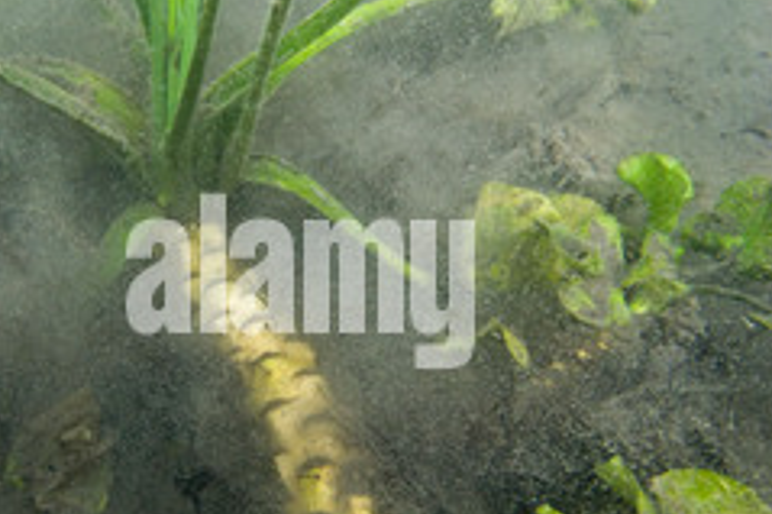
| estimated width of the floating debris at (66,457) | 4 inches |
